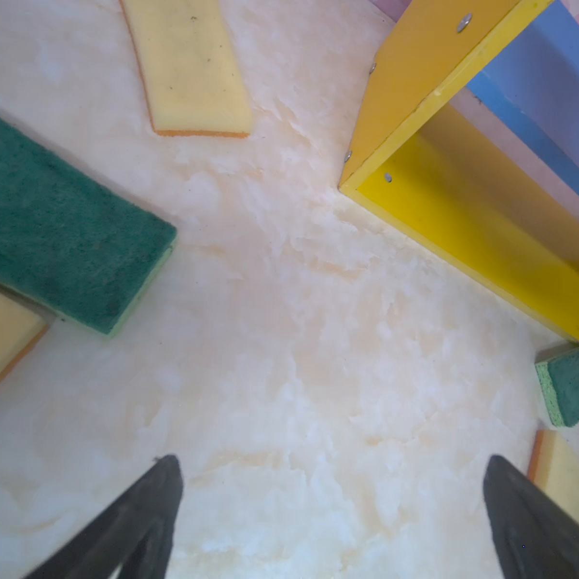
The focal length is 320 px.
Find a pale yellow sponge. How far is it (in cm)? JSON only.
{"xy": [192, 77], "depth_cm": 23.4}
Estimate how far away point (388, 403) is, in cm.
27.3
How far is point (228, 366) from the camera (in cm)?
21.7
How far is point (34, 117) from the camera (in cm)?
19.7
